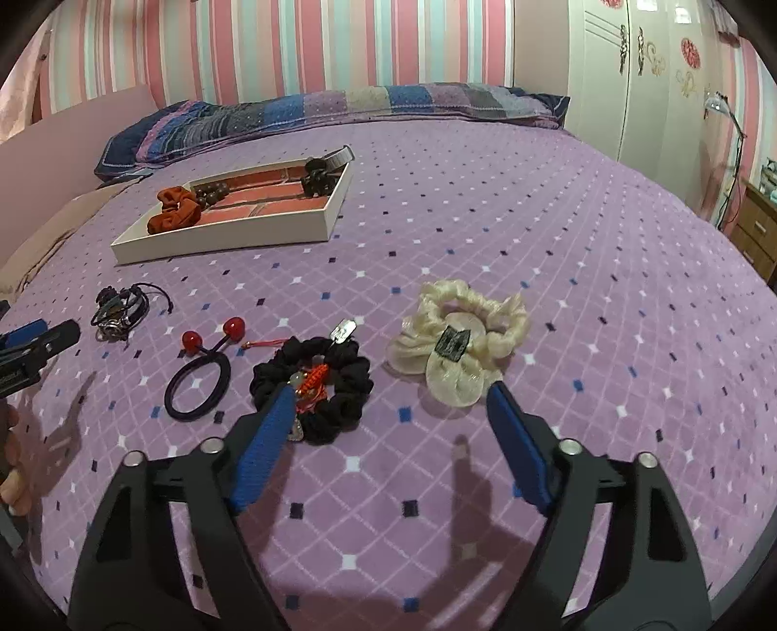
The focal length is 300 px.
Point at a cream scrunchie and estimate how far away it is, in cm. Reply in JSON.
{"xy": [457, 384], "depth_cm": 14.6}
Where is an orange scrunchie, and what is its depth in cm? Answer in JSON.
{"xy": [182, 211], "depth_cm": 33.1}
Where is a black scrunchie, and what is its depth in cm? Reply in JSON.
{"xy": [335, 415], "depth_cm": 13.4}
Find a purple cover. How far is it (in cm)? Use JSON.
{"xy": [498, 222], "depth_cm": 31.5}
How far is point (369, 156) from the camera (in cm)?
53.9
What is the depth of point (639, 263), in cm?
24.6
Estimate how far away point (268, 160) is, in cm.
58.5
